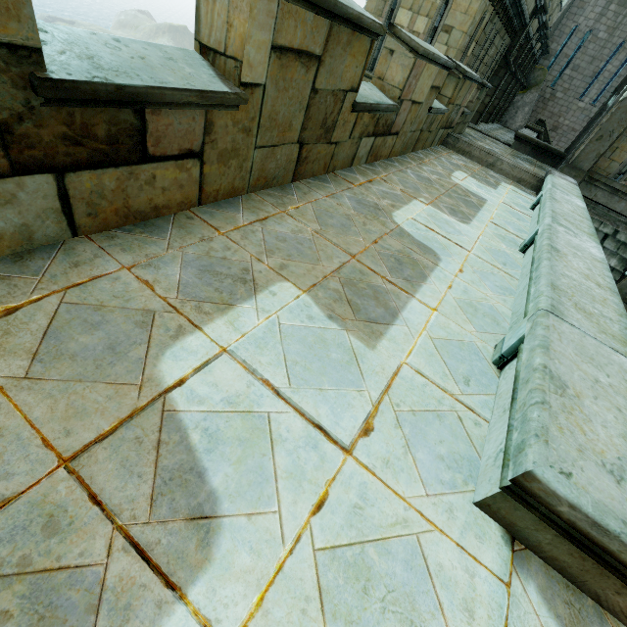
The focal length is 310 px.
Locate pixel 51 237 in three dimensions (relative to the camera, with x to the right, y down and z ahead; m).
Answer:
(-1.81, -0.52, 2.16)

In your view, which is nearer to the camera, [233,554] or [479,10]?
[233,554]

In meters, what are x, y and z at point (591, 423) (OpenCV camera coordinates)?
(1.48, 0.59, 1.67)

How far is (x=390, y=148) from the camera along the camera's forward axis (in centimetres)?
645

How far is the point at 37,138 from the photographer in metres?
1.79

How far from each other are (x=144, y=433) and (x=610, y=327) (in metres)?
3.50

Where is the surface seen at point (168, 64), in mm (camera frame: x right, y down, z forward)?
(-1096, -1878, 2361)

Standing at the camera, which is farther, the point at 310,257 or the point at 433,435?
the point at 310,257

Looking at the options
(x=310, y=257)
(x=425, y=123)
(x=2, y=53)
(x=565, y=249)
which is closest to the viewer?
(x=2, y=53)

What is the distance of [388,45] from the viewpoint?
200 inches

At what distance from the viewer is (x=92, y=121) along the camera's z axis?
196 centimetres

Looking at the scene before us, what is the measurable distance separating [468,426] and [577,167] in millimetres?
11853

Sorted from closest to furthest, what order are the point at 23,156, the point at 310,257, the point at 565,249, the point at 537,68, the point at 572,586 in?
1. the point at 572,586
2. the point at 23,156
3. the point at 310,257
4. the point at 565,249
5. the point at 537,68

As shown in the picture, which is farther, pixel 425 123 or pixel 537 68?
pixel 537 68

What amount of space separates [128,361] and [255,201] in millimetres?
2374

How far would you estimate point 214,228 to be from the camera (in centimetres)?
292

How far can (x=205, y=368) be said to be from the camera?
1.88 metres

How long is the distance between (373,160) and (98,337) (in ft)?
19.1

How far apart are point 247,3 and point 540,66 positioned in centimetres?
3274

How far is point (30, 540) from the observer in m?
1.15

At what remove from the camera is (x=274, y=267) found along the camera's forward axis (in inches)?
109

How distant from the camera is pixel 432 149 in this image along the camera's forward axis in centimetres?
888

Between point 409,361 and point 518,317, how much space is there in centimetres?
159
